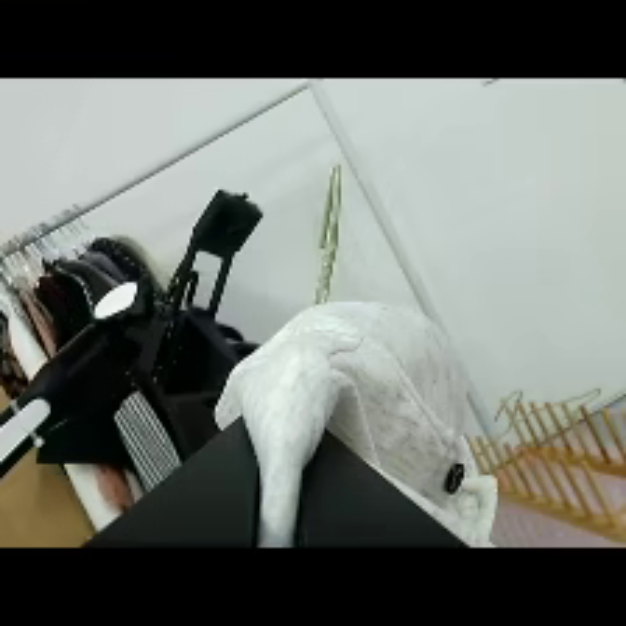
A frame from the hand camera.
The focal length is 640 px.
### Need to know the nearer one: point (504, 490) or point (593, 331).
point (504, 490)

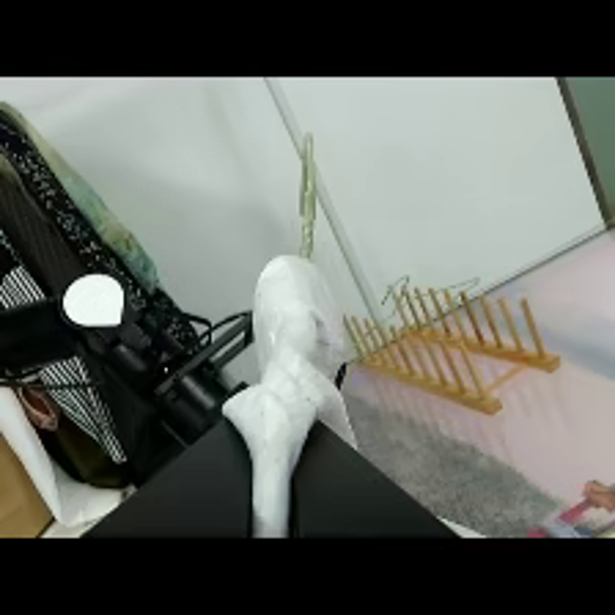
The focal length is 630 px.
### Need to know the nearer one: point (75, 473) or point (523, 248).
point (75, 473)

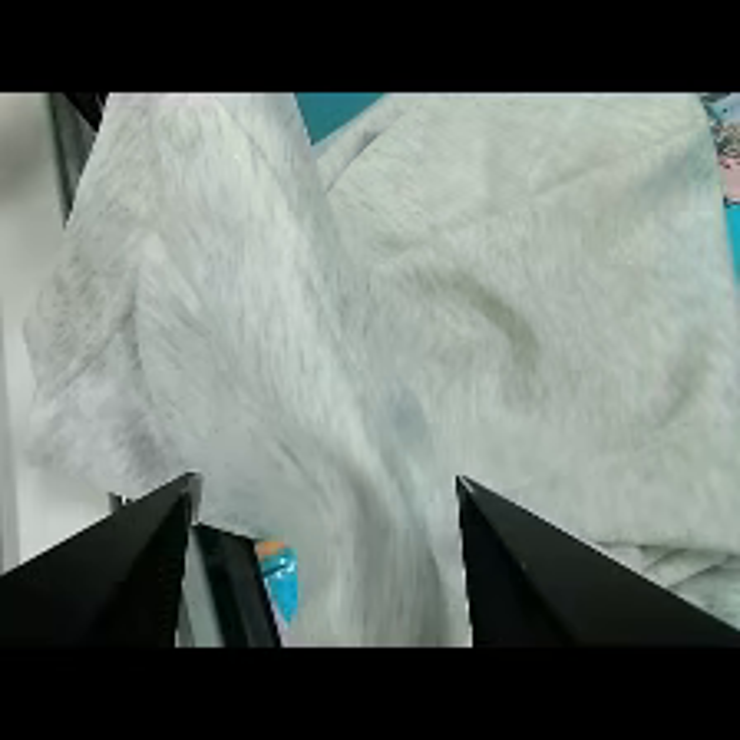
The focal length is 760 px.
### Need to know the nearer one: point (626, 414) or point (470, 242).
point (626, 414)

